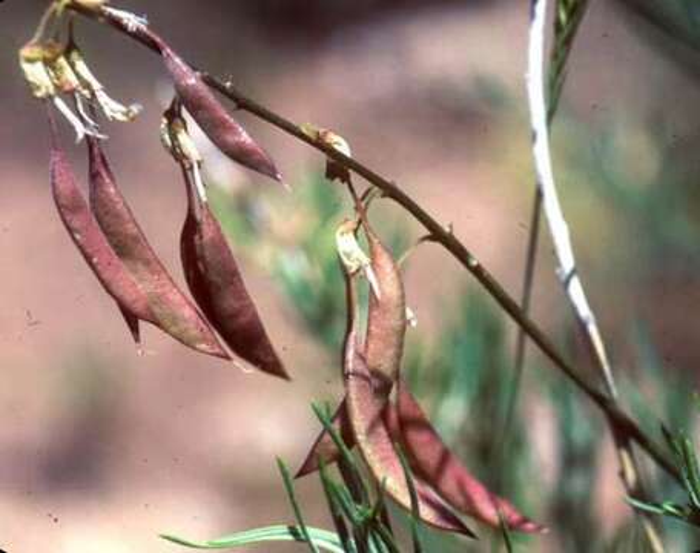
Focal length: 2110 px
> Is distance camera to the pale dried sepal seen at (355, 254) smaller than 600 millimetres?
yep
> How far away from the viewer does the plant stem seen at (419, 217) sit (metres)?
Somewhere near 0.248 metres.
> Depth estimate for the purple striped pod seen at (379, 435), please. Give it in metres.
The purple striped pod seen at (379, 435) sits about 0.241 metres away.
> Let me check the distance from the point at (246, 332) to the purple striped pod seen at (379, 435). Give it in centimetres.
Approximately 2.0 centimetres.
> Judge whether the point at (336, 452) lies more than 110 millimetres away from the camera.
yep
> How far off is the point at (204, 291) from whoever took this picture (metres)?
Estimated at 0.236 metres.
